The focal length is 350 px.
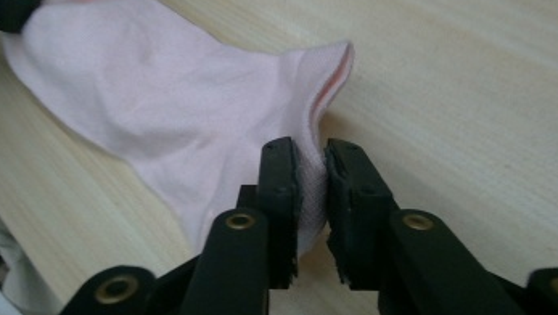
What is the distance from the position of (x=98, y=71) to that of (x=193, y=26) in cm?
4.9

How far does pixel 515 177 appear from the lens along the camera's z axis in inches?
4.74

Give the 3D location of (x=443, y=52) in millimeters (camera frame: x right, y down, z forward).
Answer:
(66, -42, 139)

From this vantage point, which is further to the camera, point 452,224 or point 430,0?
point 430,0

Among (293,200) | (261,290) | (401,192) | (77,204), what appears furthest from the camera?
(77,204)

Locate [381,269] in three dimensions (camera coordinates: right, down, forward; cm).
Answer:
(2.2, 2.4, 7.5)

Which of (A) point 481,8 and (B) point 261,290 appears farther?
(A) point 481,8

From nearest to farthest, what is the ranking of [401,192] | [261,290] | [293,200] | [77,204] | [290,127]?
[261,290] < [293,200] < [290,127] < [401,192] < [77,204]

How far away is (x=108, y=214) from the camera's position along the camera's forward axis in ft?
0.504

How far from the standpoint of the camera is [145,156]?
0.143 m

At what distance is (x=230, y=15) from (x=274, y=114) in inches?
2.99

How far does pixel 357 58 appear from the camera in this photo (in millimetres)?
146

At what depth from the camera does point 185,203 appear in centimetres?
13.1

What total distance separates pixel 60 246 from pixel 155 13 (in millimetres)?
115

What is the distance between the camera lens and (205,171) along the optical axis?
12.5cm

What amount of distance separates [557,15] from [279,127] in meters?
0.118

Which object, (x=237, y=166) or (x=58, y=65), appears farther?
(x=58, y=65)

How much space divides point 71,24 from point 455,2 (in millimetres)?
162

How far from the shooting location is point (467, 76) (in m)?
0.134

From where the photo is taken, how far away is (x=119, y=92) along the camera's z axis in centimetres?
13.6

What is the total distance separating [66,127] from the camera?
173 mm

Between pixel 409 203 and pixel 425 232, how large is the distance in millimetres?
63

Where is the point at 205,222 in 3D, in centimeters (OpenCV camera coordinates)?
(-2.5, 2.2, 11.8)
